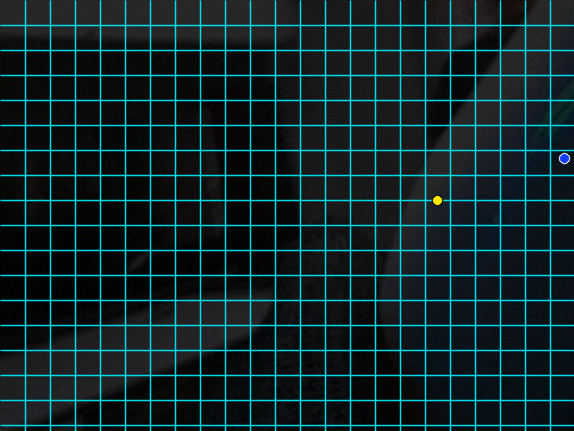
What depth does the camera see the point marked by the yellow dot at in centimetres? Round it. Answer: 7 centimeters.
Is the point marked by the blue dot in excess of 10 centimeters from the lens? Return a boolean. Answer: False
